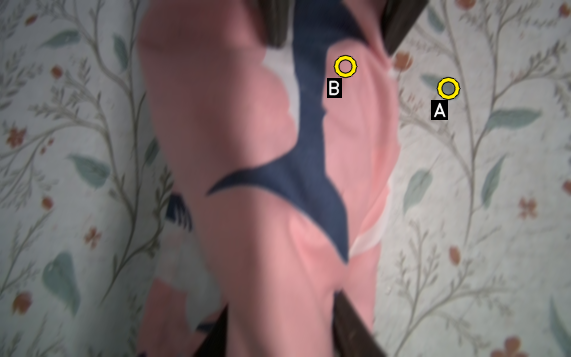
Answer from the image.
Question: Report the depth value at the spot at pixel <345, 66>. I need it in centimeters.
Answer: 8.0

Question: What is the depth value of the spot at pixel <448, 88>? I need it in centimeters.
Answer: 11.9

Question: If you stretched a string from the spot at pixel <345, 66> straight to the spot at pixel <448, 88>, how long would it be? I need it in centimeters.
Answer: 8.4

